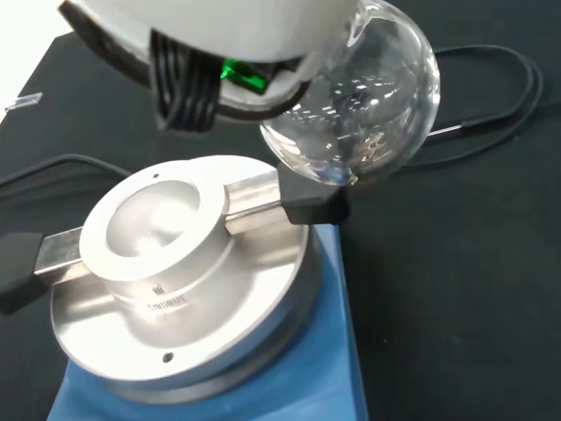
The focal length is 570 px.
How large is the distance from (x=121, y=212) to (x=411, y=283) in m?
0.178

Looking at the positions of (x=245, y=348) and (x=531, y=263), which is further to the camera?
(x=531, y=263)

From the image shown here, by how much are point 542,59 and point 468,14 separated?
0.101m

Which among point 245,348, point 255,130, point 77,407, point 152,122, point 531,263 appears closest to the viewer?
point 245,348

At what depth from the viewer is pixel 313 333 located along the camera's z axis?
0.284 meters

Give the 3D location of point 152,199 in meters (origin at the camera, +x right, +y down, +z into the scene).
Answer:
(-0.067, -0.006, 0.304)

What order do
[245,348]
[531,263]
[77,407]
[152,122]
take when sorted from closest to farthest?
[245,348]
[77,407]
[531,263]
[152,122]

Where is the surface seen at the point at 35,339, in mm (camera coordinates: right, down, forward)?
(-178, 94, 421)

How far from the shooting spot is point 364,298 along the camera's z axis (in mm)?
357

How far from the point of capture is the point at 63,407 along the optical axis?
299 mm

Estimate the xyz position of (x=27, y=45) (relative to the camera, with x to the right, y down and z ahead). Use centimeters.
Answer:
(-35.5, -23.2, 82.0)

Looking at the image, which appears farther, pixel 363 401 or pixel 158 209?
pixel 158 209

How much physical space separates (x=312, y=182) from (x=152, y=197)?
0.091 metres

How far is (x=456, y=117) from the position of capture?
44.4 cm

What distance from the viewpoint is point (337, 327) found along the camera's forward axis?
0.926 ft

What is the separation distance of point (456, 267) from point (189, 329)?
6.82 inches

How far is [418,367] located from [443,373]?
14 millimetres

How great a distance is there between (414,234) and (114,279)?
20.1cm

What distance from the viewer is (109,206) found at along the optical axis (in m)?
0.303

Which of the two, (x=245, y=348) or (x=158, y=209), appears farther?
(x=158, y=209)

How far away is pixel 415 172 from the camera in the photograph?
0.417 meters

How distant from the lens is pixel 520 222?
36.1 centimetres

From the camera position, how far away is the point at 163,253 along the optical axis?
266 millimetres
